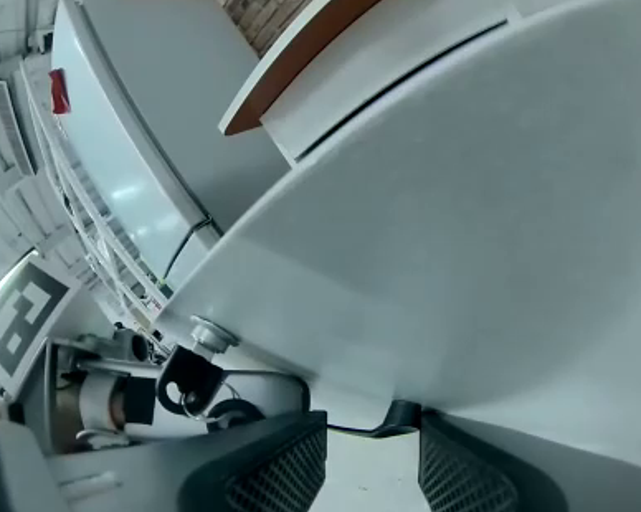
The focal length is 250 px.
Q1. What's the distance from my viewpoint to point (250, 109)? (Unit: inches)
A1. Around 12.1 in.

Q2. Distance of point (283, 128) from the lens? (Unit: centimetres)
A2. 34.0 cm.

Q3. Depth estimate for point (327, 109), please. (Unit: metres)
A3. Roughly 0.292 m from the viewpoint.

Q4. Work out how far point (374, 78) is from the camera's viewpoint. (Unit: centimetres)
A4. It's about 24.2 cm away.

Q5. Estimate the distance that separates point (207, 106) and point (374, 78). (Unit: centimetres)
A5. They're about 51.8 cm apart.

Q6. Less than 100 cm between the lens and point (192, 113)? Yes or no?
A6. Yes.

